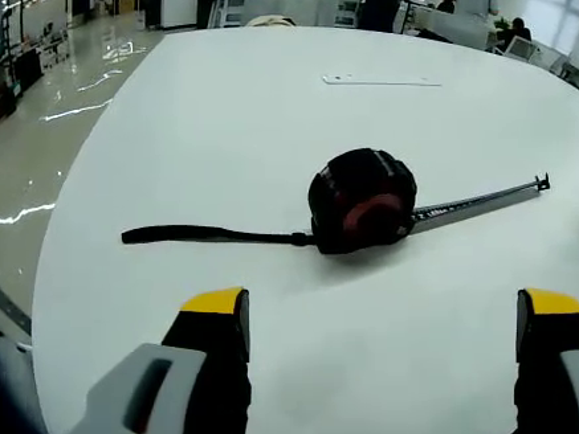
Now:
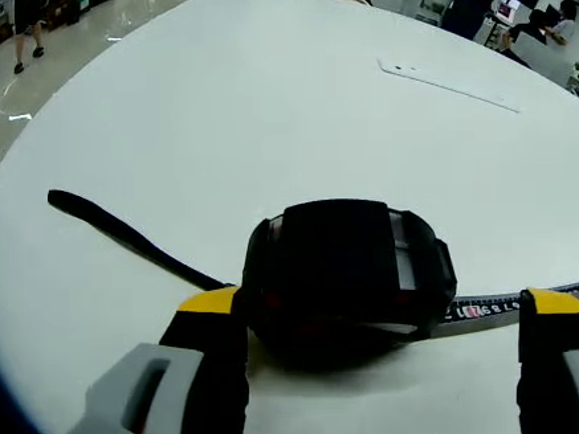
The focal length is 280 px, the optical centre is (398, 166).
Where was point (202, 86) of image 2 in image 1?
[205, 129]
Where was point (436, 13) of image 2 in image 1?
[350, 11]
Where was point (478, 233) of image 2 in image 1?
[429, 173]
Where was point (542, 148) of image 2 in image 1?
[466, 108]
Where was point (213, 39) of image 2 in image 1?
[188, 91]
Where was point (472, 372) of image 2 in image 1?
[452, 248]
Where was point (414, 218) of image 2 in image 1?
[390, 160]
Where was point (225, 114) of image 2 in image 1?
[236, 143]
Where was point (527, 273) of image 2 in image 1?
[471, 189]
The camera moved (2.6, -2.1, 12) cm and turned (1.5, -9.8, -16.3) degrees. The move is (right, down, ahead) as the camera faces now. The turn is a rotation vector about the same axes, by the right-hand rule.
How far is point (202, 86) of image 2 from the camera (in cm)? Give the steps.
Same point in image 1: (205, 129)
Lens distortion: too large to triangulate
Depth by eye ≈ 23.6 cm
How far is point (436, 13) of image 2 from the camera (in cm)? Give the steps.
Same point in image 1: (350, 11)
Lens distortion: too large to triangulate
Depth by eye ≈ 282.4 cm
